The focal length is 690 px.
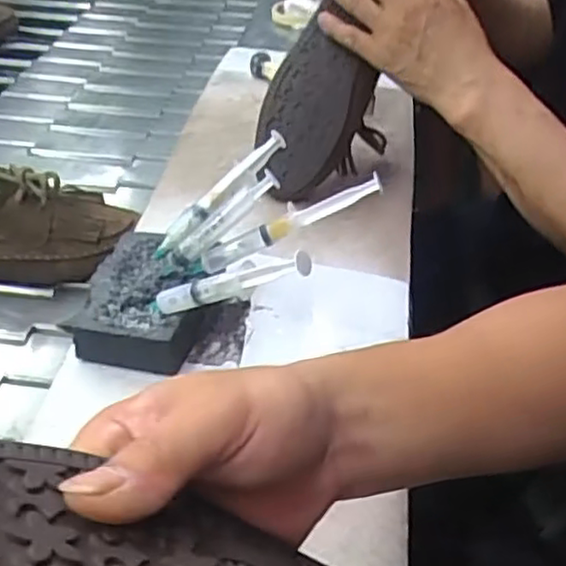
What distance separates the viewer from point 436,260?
2.691 ft

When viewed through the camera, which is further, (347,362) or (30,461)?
(347,362)

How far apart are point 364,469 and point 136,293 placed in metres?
0.28

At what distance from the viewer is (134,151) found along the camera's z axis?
0.92m

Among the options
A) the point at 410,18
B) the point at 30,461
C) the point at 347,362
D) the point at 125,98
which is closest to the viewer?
the point at 30,461

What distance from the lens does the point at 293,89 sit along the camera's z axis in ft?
2.23

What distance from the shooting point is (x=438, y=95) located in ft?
2.06

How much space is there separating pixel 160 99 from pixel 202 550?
0.88 m

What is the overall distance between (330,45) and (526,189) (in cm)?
22.1

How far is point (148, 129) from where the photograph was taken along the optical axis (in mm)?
947

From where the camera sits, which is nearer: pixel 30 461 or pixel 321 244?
pixel 30 461

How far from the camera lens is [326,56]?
67.3cm

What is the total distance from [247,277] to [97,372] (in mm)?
140

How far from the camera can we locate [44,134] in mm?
921

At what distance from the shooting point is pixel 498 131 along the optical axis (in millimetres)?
615

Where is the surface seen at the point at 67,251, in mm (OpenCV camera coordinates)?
(-197, -25, 649)

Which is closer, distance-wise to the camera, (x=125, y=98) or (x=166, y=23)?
(x=125, y=98)

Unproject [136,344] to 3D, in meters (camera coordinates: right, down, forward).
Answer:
(-0.101, 0.044, 0.478)

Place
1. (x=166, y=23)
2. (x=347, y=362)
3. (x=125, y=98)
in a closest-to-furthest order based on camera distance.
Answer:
1. (x=347, y=362)
2. (x=125, y=98)
3. (x=166, y=23)

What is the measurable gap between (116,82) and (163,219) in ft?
1.46

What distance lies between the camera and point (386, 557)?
0.38m

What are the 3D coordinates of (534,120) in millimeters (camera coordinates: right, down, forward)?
(215, -133, 613)

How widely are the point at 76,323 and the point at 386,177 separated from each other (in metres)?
0.40
